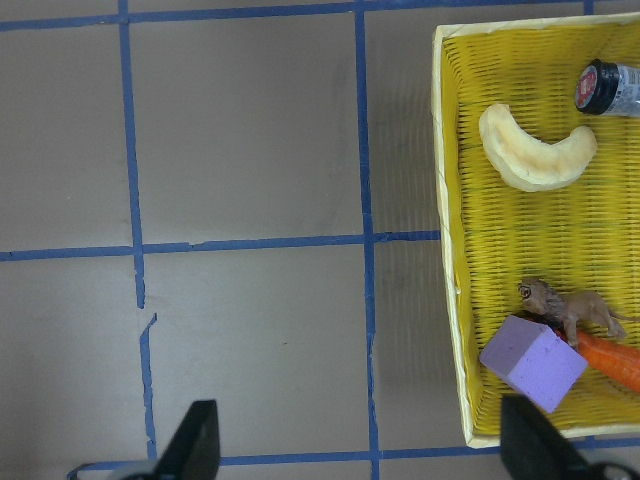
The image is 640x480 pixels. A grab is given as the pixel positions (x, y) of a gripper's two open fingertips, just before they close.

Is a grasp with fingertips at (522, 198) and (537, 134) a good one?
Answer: Yes

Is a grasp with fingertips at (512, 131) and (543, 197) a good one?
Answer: No

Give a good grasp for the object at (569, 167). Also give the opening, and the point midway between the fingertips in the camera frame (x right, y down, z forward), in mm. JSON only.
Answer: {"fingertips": [[518, 202], [537, 129]], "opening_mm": 73, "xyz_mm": [205, -75, 461]}

